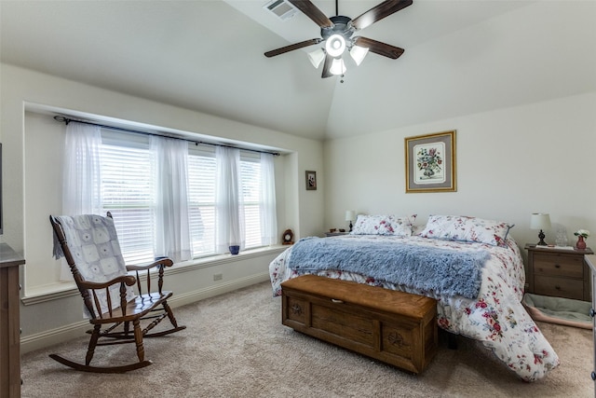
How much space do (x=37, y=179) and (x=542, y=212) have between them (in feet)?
17.3

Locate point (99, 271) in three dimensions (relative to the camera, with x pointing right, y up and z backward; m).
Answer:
(-1.59, -0.58, -2.24)

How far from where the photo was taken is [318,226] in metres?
5.10

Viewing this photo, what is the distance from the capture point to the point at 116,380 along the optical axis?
1863mm

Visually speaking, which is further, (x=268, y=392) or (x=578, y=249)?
(x=578, y=249)

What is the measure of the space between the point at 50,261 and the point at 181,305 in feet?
4.30

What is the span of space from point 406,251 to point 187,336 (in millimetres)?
2034

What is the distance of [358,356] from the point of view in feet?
6.91

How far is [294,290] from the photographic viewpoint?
241cm

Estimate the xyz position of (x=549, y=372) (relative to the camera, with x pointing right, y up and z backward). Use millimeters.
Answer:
(1662, -1143, -1854)

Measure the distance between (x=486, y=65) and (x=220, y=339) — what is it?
3916 mm

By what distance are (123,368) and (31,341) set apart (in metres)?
1.01

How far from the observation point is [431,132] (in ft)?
13.2

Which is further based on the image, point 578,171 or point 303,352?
point 578,171

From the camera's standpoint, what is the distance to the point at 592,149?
2994mm

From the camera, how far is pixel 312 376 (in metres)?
1.89

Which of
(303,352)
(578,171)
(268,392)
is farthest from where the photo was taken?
(578,171)

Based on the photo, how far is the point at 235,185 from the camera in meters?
4.06

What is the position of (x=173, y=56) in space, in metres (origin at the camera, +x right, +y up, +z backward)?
(-1.19, 1.36, -2.68)

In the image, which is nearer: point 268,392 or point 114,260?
point 268,392

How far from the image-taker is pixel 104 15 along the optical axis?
2.18m

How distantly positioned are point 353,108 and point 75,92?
3.42 meters

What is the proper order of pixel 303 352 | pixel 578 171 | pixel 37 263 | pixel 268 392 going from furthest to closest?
1. pixel 578 171
2. pixel 37 263
3. pixel 303 352
4. pixel 268 392
